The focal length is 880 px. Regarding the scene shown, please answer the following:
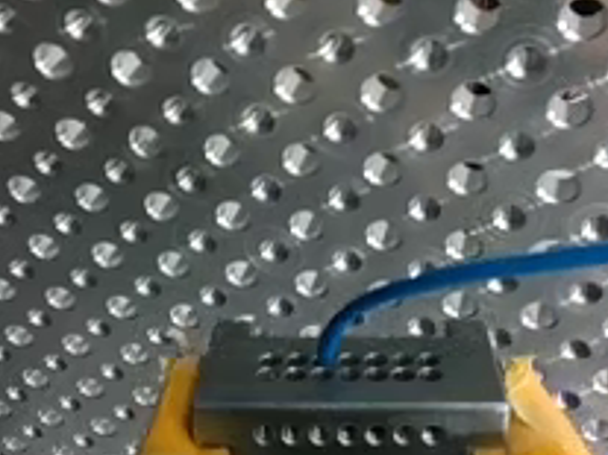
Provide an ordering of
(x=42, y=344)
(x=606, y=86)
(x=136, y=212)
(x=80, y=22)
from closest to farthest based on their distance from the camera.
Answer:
1. (x=606, y=86)
2. (x=80, y=22)
3. (x=136, y=212)
4. (x=42, y=344)

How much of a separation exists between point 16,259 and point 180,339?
0.175 feet

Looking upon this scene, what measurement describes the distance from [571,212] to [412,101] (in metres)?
0.045

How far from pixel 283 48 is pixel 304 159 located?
2.9 cm

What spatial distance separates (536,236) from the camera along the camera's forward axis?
0.676 ft

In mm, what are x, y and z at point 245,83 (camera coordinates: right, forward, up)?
(-13, 203, 33)

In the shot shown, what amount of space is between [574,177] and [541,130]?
0.014 m

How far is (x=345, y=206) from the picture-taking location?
21.7cm

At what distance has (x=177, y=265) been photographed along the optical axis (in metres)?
0.246

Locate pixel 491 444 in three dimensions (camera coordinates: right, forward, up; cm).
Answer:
(2.6, 12.2, -3.1)

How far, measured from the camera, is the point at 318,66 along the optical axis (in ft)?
0.640

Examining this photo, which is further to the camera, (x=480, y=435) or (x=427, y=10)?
(x=427, y=10)

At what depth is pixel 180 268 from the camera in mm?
247

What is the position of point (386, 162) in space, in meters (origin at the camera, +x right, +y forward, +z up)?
(0.019, 0.206, 0.015)

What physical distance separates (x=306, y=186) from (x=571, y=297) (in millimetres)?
70

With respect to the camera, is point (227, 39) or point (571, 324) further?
point (571, 324)

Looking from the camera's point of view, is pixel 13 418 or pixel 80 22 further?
pixel 13 418

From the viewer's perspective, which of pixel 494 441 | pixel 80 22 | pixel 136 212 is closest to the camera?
pixel 494 441

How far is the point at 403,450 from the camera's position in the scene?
12.4cm

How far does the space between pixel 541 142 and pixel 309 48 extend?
0.178 ft

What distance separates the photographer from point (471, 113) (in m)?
0.191

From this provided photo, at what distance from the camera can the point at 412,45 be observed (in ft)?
0.610

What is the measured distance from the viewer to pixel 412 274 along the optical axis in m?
0.224
